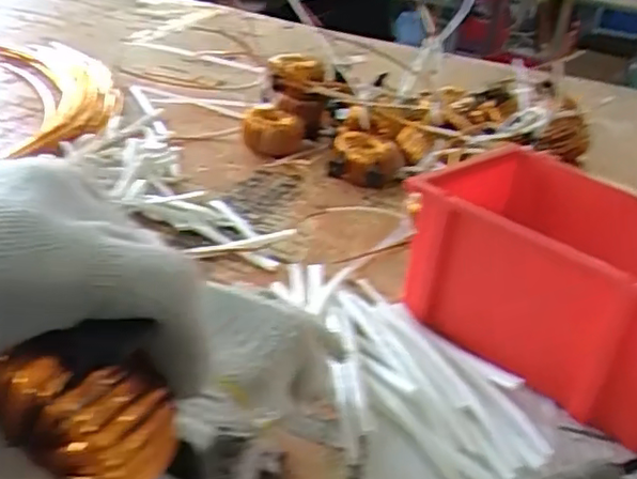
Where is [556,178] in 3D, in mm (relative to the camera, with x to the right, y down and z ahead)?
(193, -50, 544)

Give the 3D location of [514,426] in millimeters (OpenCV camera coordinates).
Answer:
(132, 125, 451)

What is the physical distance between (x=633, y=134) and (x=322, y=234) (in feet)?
2.382

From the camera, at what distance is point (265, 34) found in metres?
1.421

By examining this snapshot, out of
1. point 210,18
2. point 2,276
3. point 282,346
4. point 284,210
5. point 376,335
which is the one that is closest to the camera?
point 2,276

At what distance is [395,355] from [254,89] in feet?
1.864

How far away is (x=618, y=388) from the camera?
0.425 metres

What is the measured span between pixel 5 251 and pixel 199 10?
4.264ft

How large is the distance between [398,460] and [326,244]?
0.925 feet

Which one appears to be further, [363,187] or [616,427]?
[363,187]

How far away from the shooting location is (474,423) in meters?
0.444

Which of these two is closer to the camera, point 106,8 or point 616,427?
point 616,427

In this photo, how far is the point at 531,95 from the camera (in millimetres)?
749

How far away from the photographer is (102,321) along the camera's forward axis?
197 millimetres

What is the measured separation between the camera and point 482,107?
829 mm

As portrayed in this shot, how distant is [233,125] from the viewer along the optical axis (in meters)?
0.886

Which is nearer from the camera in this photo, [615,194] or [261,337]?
[261,337]

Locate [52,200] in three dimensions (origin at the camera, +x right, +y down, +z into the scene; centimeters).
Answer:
(-7.8, -1.1, 19.7)

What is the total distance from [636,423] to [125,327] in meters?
0.356

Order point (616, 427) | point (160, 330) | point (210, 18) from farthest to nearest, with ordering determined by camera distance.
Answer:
point (210, 18) → point (616, 427) → point (160, 330)

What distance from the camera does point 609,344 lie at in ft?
1.383

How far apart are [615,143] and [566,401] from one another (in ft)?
2.373

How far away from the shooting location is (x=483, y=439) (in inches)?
16.99
